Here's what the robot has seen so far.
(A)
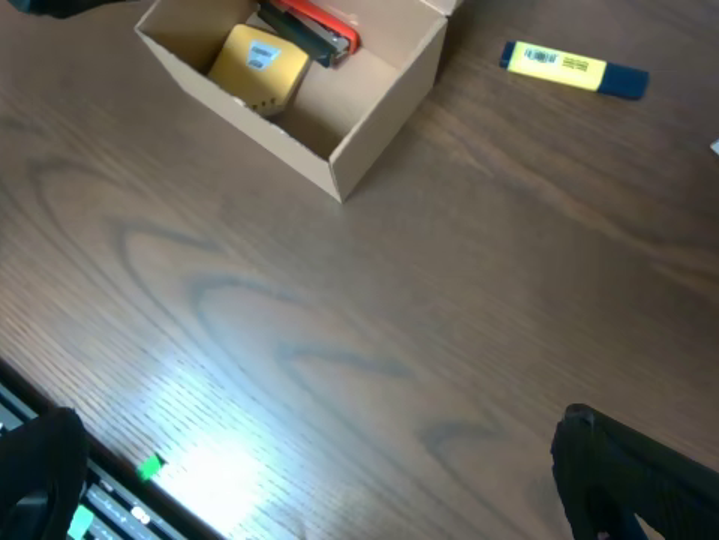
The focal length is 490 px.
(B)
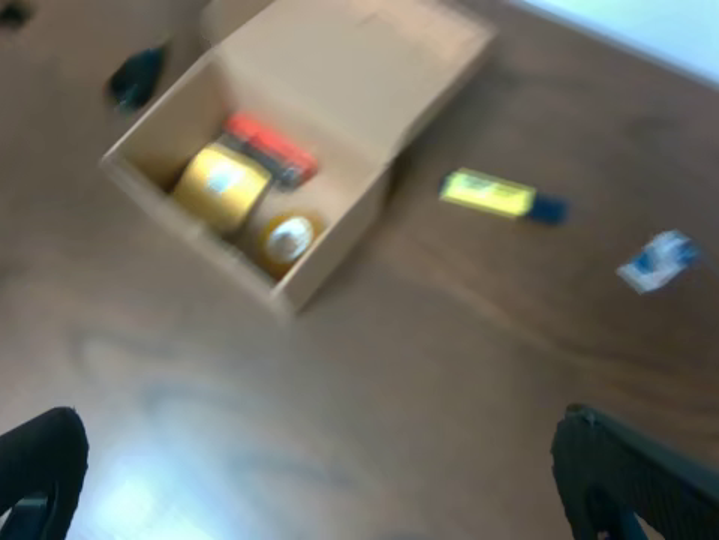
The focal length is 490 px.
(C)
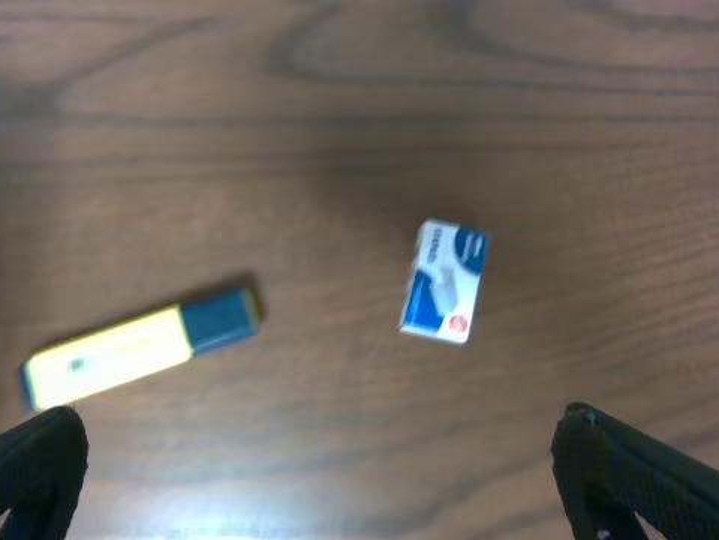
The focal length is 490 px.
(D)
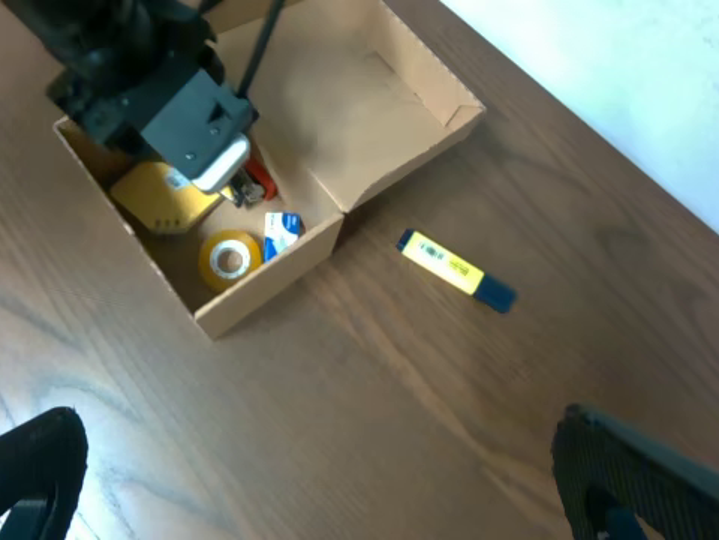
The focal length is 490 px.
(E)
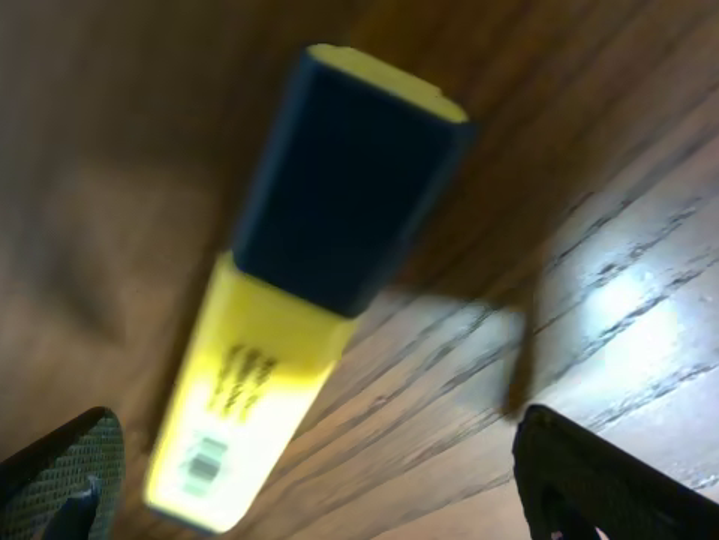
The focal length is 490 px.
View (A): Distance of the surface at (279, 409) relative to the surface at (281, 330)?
Approx. 6.7 centimetres.

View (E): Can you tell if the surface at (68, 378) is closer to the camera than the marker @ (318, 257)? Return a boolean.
False

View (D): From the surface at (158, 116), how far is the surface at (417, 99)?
Approx. 23.0 centimetres.

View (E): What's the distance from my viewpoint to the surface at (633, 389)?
Approx. 9.7 centimetres.

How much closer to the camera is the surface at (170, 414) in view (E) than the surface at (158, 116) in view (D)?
17.8 centimetres.

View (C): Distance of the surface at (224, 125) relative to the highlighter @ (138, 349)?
Approx. 12.2 centimetres.

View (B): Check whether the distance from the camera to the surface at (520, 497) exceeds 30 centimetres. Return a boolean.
True

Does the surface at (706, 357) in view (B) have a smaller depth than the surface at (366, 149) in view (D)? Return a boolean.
False

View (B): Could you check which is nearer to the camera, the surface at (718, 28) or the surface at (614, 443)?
The surface at (614, 443).

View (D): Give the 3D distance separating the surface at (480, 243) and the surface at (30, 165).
Approx. 44.0 centimetres.

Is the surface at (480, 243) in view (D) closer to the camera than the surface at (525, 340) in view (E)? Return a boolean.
False

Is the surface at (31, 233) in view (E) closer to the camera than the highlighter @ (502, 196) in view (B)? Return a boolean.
True

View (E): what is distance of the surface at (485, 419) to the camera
Approx. 10.5 centimetres.

